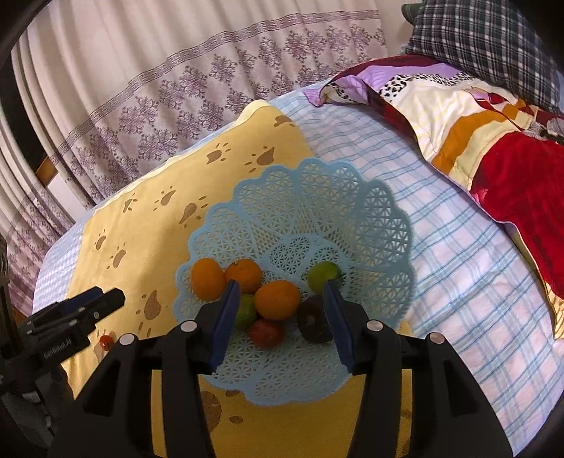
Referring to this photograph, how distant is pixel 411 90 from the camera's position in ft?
0.728

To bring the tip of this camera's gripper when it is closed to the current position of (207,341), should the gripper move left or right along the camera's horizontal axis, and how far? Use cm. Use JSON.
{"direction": "left", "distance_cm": 2.9}

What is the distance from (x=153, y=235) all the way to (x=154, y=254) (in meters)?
0.051

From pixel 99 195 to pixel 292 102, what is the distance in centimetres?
90.4

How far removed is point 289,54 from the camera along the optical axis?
25.20 inches

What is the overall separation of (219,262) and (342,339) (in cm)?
17.8

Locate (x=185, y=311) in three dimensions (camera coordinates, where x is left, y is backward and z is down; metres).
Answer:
(0.090, -0.185, 0.077)

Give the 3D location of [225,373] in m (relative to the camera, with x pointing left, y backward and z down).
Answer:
(0.042, -0.139, 0.111)

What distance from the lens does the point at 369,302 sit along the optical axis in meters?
0.149

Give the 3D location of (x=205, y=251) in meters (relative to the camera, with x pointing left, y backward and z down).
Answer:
(0.081, -0.227, 0.021)

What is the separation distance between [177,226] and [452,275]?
1.224 ft

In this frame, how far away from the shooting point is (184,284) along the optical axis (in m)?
0.201

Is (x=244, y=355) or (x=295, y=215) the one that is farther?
(x=295, y=215)

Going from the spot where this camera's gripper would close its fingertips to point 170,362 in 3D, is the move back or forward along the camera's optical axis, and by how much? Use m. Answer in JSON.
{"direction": "back", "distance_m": 0.073}

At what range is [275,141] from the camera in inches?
14.50

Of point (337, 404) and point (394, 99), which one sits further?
point (394, 99)

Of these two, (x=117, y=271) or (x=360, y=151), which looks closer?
(x=360, y=151)

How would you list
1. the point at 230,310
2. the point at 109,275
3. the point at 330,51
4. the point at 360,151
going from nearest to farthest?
1. the point at 230,310
2. the point at 360,151
3. the point at 109,275
4. the point at 330,51

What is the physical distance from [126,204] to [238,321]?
1.596 ft

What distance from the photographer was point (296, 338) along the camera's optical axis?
17.1 cm

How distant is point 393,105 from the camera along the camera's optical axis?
240 millimetres

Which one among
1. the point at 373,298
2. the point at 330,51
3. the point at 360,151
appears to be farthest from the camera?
the point at 330,51

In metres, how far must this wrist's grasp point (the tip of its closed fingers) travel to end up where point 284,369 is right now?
0.072

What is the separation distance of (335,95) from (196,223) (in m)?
0.378

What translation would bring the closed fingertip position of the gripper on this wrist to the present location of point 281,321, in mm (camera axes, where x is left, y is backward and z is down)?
(0, -44, 40)

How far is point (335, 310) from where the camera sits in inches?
3.63

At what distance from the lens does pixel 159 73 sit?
562 mm
